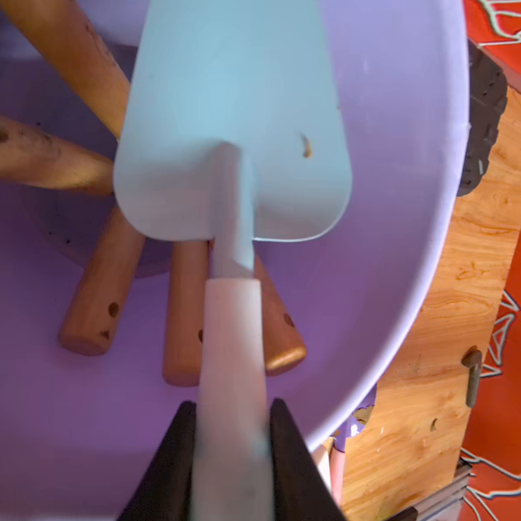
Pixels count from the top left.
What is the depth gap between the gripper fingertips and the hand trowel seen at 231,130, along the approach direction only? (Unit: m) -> 0.050
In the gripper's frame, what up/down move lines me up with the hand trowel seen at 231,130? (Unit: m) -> 0.076 up
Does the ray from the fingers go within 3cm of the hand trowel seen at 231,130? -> no
